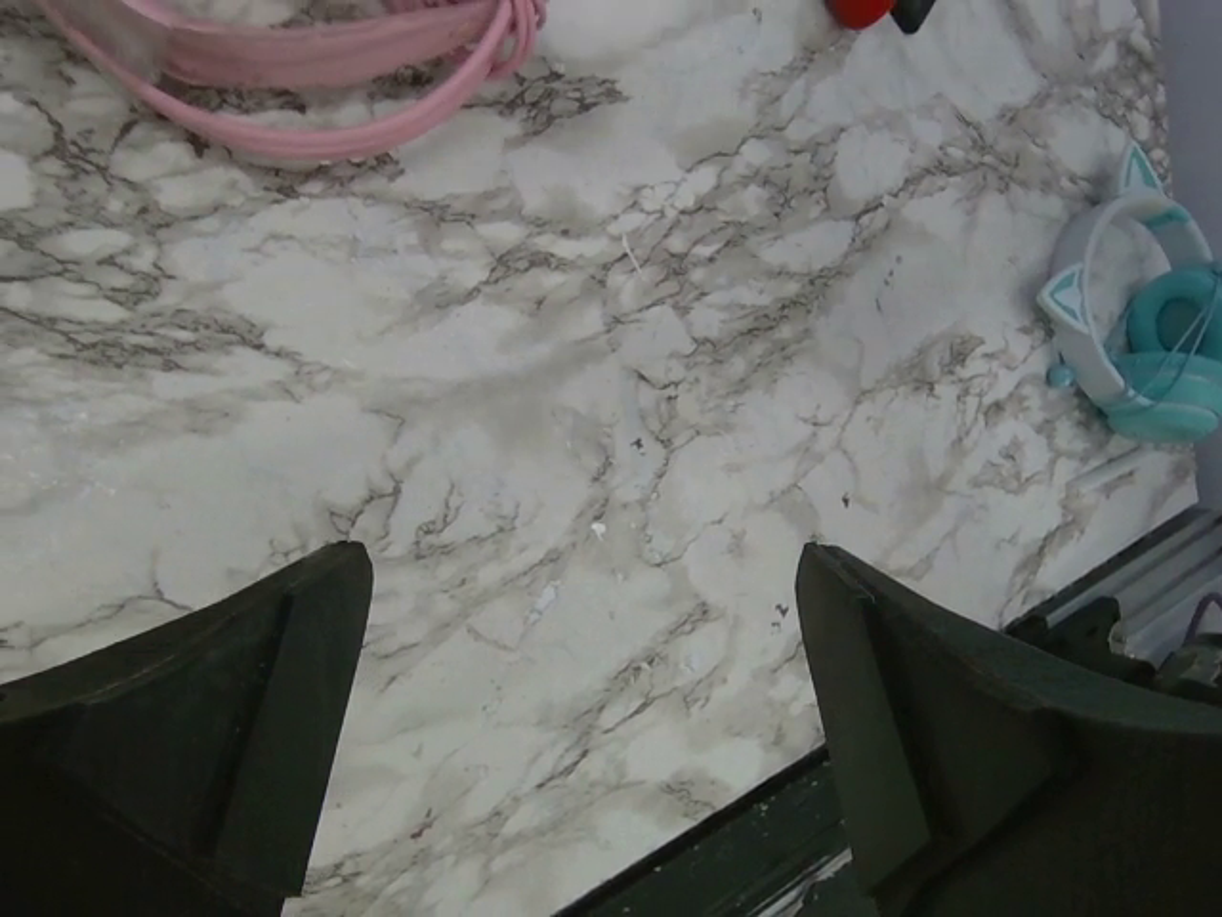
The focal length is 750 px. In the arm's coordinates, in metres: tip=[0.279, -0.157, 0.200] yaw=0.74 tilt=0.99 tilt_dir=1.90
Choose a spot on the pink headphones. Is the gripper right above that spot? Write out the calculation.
Pink headphones: pixel (138, 39)
Spot straight below the gripper: (368, 513)
Error right in the image ≈ -0.079 m
Error up in the image ≈ 0.151 m
Image right, in the arm's axes = (cos(yaw), sin(yaw)) = (cos(0.74), sin(0.74)) = (0.738, 0.674)
Image up, in the arm's axes = (-sin(yaw), cos(yaw)) = (-0.674, 0.738)
Move = error right × image right + error up × image up = -0.079 × (0.738, 0.674) + 0.151 × (-0.674, 0.738) = (-0.160, 0.058) m
Target = tip + move = (0.279, -0.157) + (-0.160, 0.058) = (0.119, -0.099) m
Distance to move = √((-0.160)² + 0.058²) = 0.170 m
Lined up (within 0.02 m)? 0.170 ≥ 0.02, so no
